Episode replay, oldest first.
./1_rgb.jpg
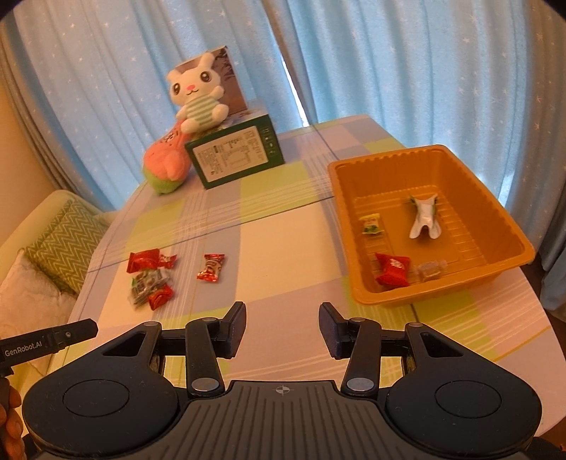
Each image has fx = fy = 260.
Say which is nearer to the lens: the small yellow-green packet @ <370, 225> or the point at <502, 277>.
The point at <502, 277>
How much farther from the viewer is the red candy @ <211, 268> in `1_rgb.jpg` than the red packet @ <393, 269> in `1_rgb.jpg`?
11.7 centimetres
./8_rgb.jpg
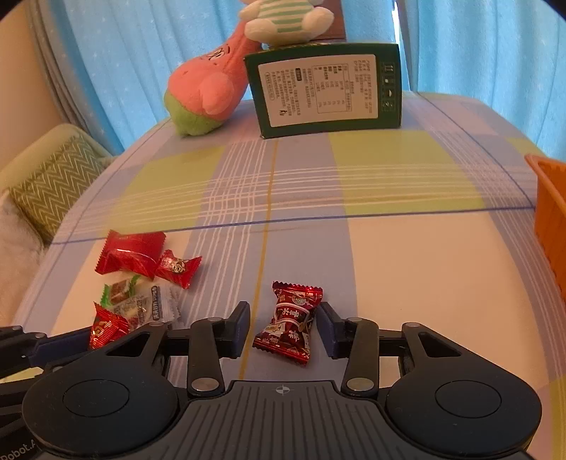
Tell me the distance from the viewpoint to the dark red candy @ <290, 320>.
15.6 centimetres
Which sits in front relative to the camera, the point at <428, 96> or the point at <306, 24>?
The point at <306, 24>
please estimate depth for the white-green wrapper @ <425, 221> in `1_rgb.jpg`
31.8 centimetres
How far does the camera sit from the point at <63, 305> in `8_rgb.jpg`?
21.5 centimetres
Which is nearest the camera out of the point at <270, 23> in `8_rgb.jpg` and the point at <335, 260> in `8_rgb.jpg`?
The point at <335, 260> in `8_rgb.jpg`
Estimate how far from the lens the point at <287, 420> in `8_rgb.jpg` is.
4.6 centimetres
